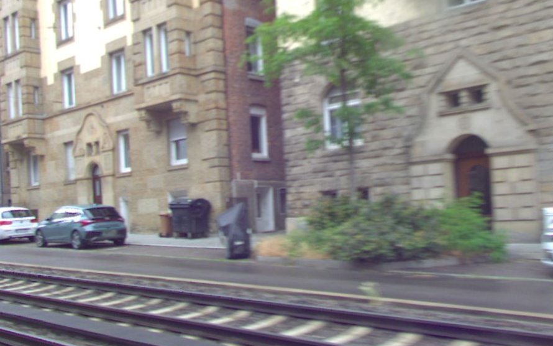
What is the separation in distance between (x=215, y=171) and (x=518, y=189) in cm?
1122

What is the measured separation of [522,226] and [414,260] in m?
4.17

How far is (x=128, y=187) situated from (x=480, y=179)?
584 inches

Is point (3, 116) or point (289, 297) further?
point (3, 116)

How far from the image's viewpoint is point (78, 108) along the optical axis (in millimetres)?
29160

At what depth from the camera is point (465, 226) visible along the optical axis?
12771 mm

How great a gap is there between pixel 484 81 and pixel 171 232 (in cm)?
1298

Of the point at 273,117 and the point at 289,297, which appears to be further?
the point at 273,117

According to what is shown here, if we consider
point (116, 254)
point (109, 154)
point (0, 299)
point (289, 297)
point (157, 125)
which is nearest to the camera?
point (289, 297)

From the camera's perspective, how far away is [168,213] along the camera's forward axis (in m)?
24.7

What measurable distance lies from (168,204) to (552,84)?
15044 mm

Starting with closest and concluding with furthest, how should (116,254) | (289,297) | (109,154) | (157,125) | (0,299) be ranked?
(289,297), (0,299), (116,254), (157,125), (109,154)

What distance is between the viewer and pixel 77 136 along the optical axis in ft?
95.7

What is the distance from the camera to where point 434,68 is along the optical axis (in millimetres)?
17032

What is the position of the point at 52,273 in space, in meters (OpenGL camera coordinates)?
(-4.77, -2.08, -13.24)

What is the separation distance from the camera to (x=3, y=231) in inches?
955

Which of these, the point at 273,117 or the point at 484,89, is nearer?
the point at 484,89

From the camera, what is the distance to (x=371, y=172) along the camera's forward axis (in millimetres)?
18288

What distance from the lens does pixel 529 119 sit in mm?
14959

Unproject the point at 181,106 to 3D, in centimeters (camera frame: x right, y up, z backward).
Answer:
(-350, 236, -2314)

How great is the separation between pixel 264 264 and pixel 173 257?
367 cm

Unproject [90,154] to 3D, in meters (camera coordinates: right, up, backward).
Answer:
(-8.58, 0.82, -28.87)

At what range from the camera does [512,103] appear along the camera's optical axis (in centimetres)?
1525
